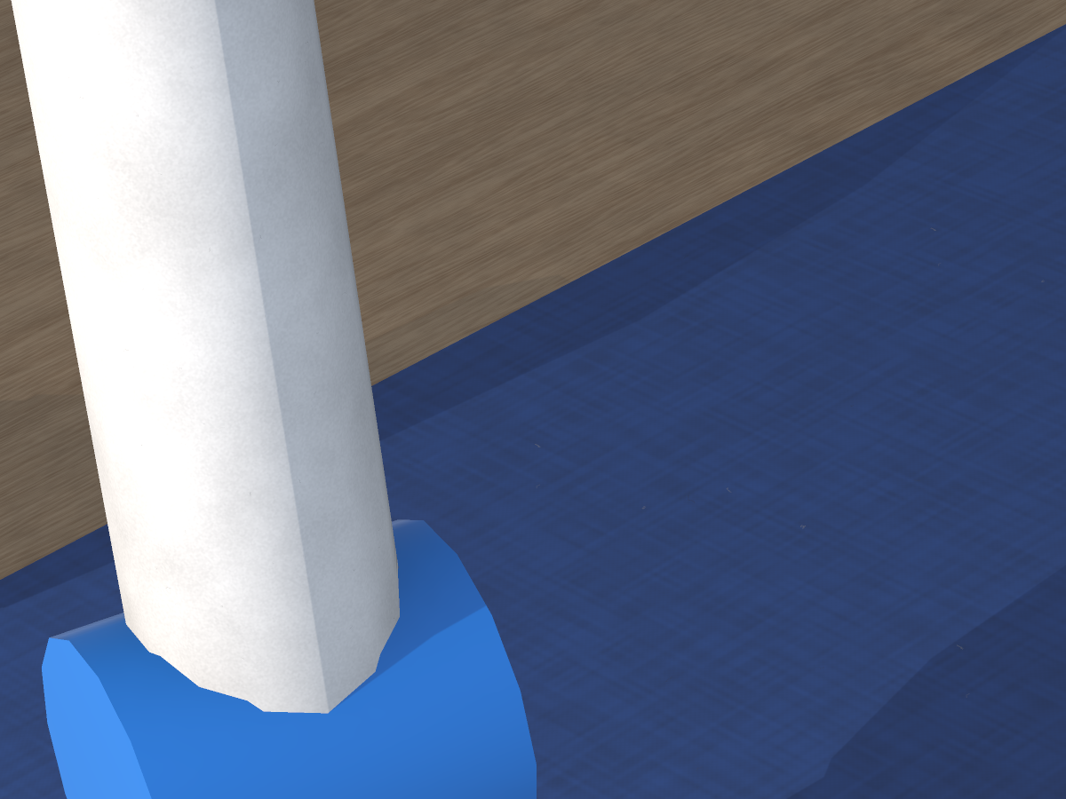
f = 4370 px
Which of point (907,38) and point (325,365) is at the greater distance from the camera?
Point (907,38).
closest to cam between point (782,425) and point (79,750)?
Point (79,750).
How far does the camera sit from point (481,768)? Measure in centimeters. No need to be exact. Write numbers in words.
One hundred six centimetres.
